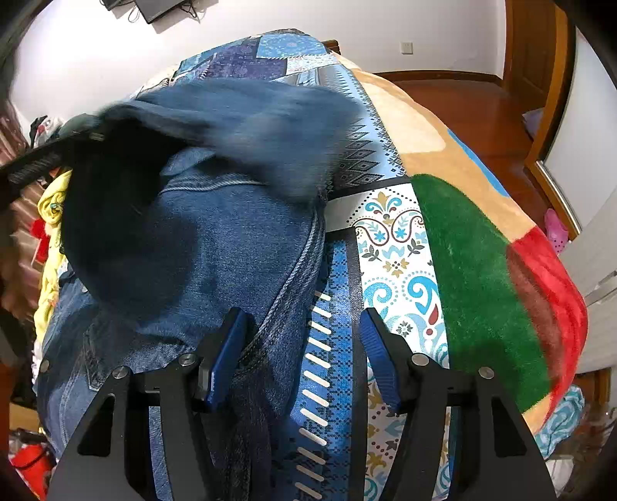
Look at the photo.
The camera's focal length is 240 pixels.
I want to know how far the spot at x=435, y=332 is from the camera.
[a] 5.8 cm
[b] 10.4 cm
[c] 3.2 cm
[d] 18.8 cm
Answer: [b] 10.4 cm
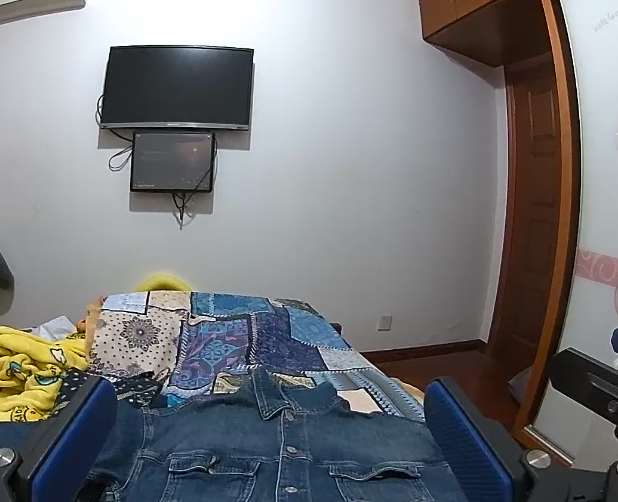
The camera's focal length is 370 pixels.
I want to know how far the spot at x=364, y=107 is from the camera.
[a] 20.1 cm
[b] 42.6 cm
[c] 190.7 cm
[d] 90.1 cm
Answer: [c] 190.7 cm
